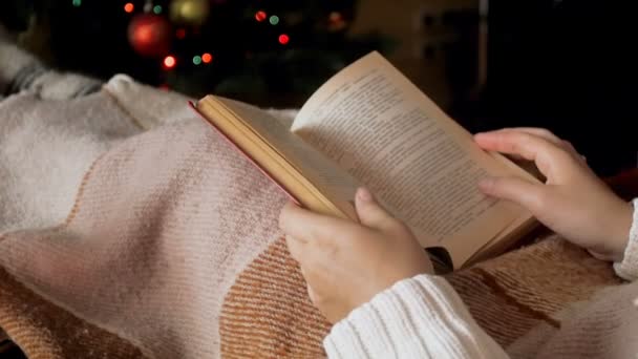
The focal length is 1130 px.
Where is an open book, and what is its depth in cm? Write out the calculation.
Position in the image: (380, 160)
Edge pixels: (207, 97), (534, 223)
Apparent size = √((534 - 207)² + (223 - 97)²) = 350 px
Actual size ≈ 24.9 cm
Depth = focal length × actual size / apparent size = 1130 × 24.9 / 350 = 80.4 cm
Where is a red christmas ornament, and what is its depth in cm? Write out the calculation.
Position in the image: (150, 35)
Edge pixels: (132, 19), (168, 50)
Apparent size = √((168 - 132)² + (50 - 19)²) = 48 px
Actual size ≈ 6.3 cm
Depth = focal length × actual size / apparent size = 1130 × 6.3 / 48 = 148.3 cm
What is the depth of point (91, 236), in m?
0.86
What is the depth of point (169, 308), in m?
0.83
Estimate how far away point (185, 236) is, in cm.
82.2
